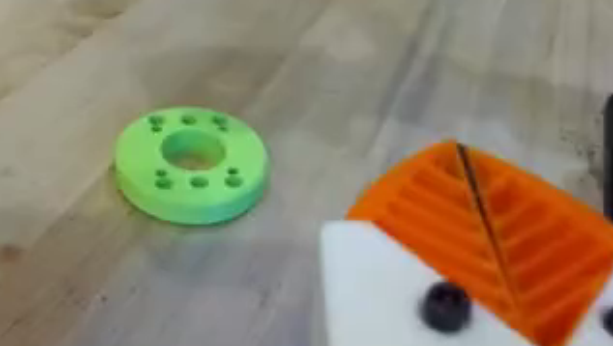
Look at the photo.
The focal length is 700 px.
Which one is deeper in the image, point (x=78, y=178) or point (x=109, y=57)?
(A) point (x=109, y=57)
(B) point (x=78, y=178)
A
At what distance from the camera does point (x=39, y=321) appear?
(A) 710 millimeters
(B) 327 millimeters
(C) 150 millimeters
B
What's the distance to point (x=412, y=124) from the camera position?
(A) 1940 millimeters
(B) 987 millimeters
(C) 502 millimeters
C
